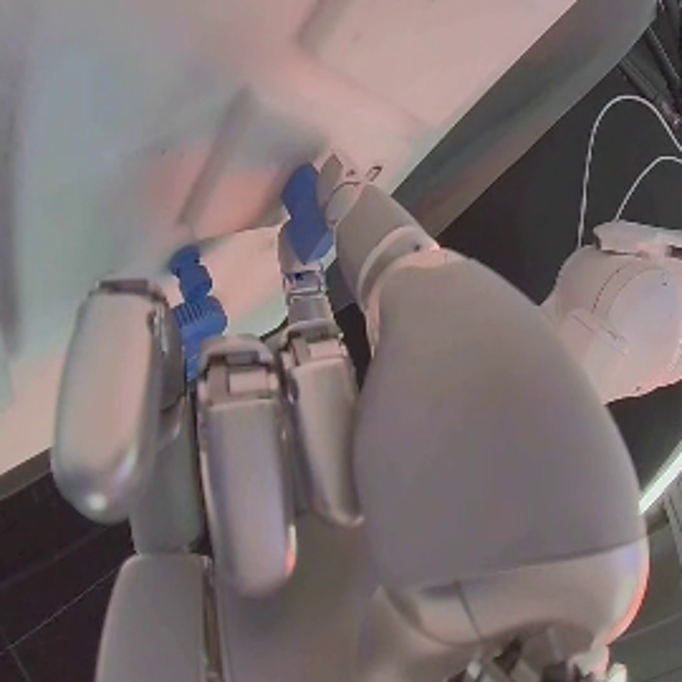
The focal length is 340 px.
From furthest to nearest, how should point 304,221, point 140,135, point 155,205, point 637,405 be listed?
point 637,405, point 304,221, point 155,205, point 140,135

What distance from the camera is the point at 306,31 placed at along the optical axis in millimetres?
78

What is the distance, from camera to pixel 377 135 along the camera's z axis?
0.144 m

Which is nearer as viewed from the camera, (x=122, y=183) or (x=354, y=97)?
(x=122, y=183)

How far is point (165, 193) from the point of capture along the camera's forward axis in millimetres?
98

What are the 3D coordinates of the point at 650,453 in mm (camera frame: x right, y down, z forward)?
(1048, 350, 844)

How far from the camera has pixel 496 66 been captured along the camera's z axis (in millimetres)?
152

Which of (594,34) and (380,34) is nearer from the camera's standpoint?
(380,34)

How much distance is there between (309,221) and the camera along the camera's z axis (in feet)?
0.394

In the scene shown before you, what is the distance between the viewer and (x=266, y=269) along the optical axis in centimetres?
20.9

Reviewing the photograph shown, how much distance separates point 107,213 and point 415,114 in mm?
130

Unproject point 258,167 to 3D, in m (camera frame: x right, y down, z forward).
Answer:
(-0.029, -0.047, 0.110)

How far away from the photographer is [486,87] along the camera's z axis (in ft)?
0.557

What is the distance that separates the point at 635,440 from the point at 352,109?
4.110 feet

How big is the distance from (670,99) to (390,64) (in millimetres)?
728

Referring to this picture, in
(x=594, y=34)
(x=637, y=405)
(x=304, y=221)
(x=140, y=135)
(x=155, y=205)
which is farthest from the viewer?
(x=637, y=405)

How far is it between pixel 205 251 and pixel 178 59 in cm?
8.5

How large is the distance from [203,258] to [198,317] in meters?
0.030

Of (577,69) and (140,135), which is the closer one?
(140,135)

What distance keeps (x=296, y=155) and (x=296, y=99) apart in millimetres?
22

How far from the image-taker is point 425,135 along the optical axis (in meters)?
0.182

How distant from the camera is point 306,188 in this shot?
12.0 cm

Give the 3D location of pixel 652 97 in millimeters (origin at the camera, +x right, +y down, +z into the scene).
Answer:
(570, -355, 384)
